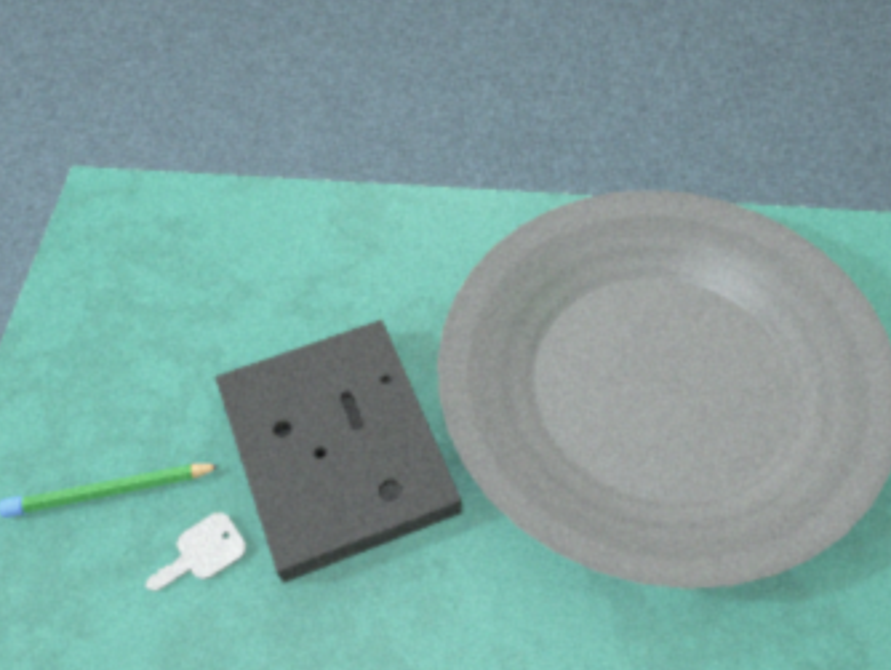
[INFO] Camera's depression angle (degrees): 57
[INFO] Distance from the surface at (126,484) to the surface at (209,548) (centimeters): 5.4
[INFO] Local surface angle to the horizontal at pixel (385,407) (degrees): 0
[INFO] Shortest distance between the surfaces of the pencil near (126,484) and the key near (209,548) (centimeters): 2.2
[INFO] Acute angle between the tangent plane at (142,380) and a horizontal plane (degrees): 0
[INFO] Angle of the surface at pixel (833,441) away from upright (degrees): 70
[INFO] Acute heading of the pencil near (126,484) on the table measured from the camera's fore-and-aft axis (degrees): 82
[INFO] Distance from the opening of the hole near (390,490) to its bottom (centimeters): 0.5
